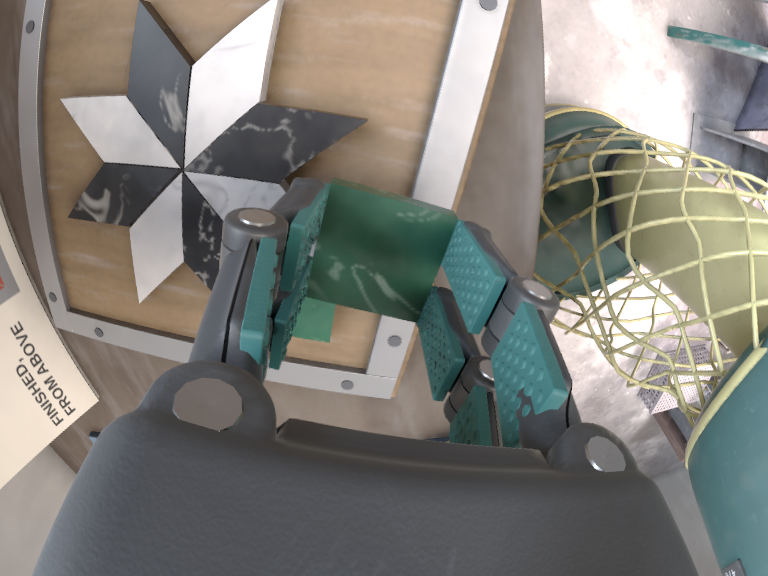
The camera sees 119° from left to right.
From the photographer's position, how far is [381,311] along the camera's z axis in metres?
0.154

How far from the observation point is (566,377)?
0.064 meters

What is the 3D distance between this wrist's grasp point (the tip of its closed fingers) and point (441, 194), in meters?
0.062

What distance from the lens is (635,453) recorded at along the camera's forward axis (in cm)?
195.4

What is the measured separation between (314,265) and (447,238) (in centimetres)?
5.2

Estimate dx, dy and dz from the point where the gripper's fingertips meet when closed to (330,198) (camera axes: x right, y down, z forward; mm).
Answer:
(-17, -30, 0)

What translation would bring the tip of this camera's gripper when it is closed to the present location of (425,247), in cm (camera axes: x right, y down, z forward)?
(1.8, -1.3, 1.0)

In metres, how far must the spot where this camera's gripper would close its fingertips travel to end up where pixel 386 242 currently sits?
0.018

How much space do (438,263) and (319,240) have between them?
47 millimetres

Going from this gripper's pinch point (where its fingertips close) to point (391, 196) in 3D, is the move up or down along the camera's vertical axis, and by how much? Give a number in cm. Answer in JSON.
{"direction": "up", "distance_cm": 3.1}

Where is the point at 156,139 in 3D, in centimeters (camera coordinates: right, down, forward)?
(-10.7, -7.0, 14.1)

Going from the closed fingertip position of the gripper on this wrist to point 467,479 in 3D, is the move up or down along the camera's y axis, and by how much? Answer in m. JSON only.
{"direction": "down", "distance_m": 0.024}

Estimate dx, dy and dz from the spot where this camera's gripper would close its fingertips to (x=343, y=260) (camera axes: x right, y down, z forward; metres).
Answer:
(-0.013, -0.008, 0.012)

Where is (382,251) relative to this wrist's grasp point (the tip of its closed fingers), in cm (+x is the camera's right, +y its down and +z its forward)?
(0.2, -1.1, 1.1)

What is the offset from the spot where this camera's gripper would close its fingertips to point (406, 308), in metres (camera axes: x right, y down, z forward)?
(0.012, 0.011, 0.024)

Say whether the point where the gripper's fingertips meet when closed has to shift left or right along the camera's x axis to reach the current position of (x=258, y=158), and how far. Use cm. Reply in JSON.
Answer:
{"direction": "left", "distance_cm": 5.3}

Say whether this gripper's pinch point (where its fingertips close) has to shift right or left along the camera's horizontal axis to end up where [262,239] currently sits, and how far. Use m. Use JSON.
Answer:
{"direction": "left", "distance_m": 0.024}

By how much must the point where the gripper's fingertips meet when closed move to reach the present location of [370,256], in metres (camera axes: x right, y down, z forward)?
(-0.003, -0.010, 0.012)

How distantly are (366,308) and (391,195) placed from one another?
4.8 centimetres

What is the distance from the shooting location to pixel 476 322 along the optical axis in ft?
0.342
